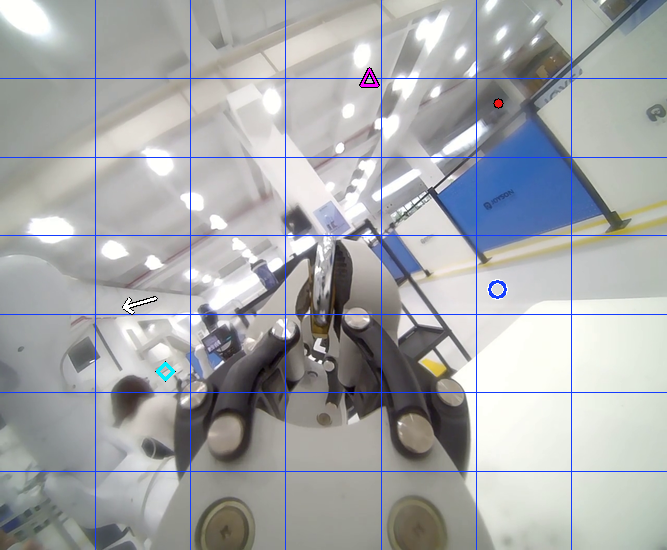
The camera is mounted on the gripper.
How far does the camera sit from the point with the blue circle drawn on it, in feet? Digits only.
7.4
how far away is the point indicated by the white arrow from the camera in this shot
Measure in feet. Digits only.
16.0
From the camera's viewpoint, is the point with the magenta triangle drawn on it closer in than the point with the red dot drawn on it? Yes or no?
yes
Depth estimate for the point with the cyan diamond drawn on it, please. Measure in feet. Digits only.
17.8
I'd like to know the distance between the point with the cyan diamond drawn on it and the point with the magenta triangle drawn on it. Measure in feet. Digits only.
22.9
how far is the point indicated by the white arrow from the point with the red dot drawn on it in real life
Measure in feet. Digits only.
28.9
